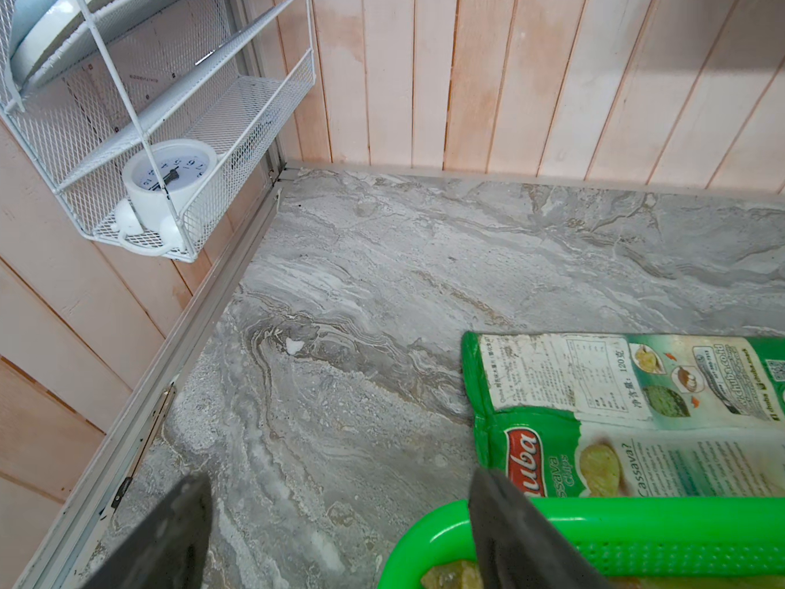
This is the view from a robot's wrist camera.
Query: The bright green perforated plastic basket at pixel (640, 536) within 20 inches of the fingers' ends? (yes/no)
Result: Yes.
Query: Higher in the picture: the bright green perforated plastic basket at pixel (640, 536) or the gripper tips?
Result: The gripper tips.
